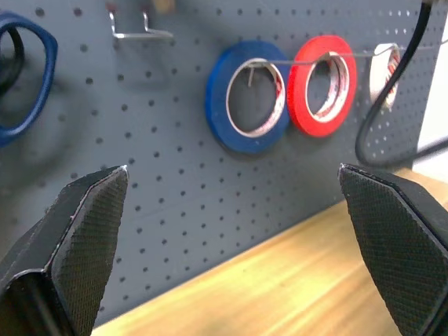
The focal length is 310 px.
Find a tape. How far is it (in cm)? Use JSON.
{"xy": [235, 59], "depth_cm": 29.0}
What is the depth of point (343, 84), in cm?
37.2
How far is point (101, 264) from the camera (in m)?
0.08
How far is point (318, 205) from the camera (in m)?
0.47
